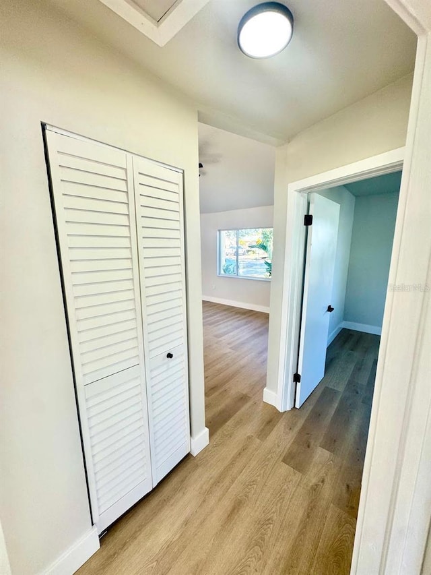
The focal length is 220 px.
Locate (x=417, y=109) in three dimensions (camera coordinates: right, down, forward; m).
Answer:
(0.49, -0.44, 0.53)

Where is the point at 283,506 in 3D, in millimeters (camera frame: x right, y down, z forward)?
(404, 1306, 1294)

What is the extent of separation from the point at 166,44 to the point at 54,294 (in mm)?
1130

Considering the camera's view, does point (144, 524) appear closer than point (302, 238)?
Yes

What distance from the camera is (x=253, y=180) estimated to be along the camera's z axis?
12.4ft

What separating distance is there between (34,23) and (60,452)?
161 centimetres

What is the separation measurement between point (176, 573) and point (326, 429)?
1426mm

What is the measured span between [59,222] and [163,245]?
1.58 ft

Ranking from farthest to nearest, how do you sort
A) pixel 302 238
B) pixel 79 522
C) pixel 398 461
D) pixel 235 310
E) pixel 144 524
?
1. pixel 235 310
2. pixel 302 238
3. pixel 144 524
4. pixel 79 522
5. pixel 398 461

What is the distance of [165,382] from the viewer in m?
1.31

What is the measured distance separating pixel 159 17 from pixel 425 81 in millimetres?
905

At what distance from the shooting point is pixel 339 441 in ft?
5.74

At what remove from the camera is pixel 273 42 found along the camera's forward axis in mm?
862

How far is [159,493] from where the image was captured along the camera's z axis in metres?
1.36

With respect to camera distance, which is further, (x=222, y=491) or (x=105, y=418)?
(x=222, y=491)

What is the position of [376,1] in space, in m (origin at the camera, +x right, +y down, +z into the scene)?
(0.55, -0.97, 0.74)

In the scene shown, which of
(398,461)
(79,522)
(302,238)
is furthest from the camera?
(302,238)

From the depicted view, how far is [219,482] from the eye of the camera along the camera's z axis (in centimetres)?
142

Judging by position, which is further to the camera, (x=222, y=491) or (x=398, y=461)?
(x=222, y=491)

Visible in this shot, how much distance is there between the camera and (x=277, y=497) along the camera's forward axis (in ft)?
4.40

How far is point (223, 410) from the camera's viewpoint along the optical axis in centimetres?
207

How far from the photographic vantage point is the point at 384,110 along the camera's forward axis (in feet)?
3.99

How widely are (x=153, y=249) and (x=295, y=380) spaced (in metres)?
1.79
